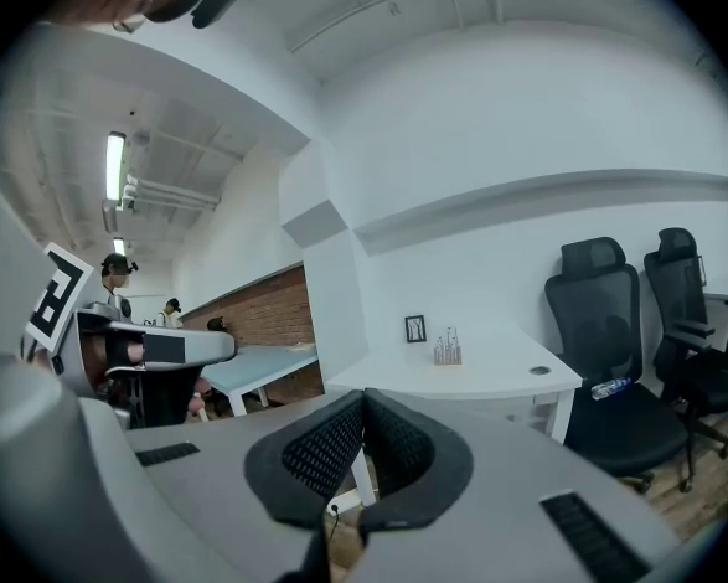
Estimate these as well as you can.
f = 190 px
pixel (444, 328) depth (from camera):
998 millimetres.
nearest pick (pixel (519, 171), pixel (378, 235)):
Pixel (519, 171).
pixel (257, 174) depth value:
1730 millimetres.
